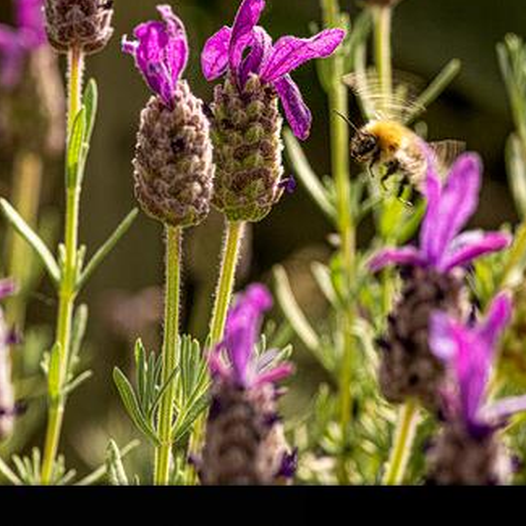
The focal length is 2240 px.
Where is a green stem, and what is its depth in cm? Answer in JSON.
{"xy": [337, 170], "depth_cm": 45.2}
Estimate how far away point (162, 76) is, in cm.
37.3
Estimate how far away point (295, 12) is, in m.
0.671
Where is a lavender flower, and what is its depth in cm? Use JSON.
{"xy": [431, 280], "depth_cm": 35.8}
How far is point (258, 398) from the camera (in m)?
0.352
